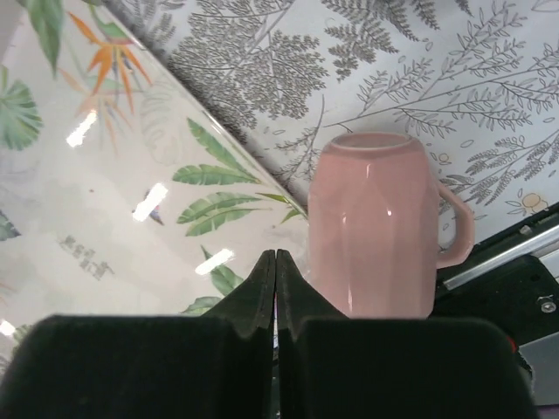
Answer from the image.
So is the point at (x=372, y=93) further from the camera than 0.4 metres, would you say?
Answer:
no
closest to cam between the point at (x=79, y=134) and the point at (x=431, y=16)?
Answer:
point at (x=431, y=16)
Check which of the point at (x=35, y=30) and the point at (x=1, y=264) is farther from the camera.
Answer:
point at (x=1, y=264)
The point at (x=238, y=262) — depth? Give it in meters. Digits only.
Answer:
0.306
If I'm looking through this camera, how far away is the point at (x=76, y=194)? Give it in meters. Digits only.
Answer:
0.312
